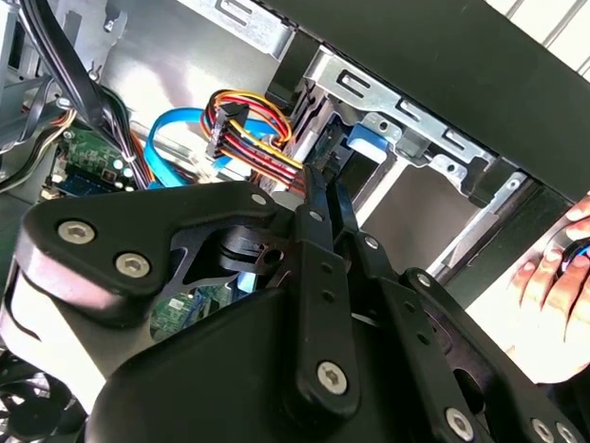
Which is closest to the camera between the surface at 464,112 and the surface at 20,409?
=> the surface at 464,112
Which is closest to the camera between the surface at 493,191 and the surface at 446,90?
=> the surface at 446,90
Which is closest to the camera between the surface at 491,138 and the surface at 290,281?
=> the surface at 290,281
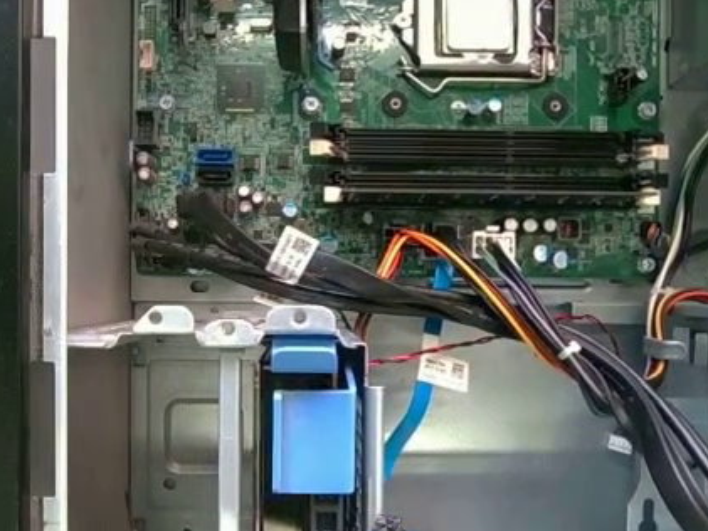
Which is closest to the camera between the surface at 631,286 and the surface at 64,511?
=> the surface at 64,511
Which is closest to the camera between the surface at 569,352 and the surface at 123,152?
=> the surface at 569,352
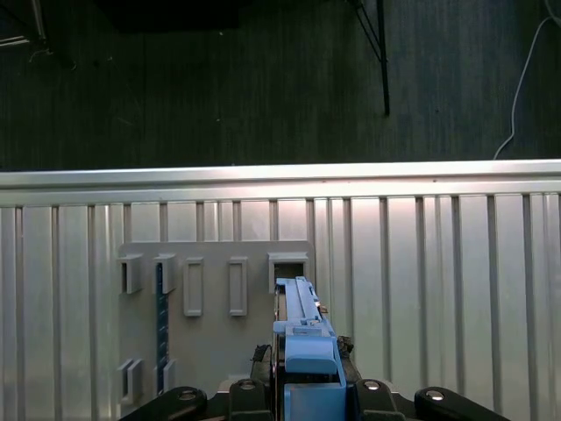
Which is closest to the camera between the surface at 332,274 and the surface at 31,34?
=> the surface at 332,274
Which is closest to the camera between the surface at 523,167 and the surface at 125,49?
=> the surface at 523,167
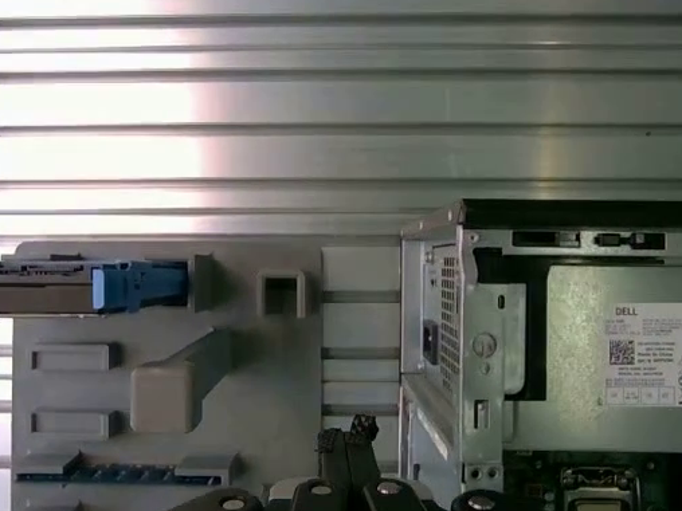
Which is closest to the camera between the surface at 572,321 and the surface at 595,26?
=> the surface at 572,321
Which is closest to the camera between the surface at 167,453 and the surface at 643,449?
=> the surface at 643,449
